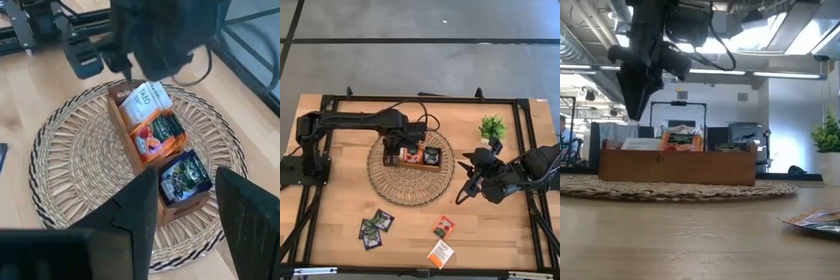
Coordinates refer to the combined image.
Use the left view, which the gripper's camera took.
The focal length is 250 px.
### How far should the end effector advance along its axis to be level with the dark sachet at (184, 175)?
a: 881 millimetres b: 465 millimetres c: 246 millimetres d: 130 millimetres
c: 246 millimetres

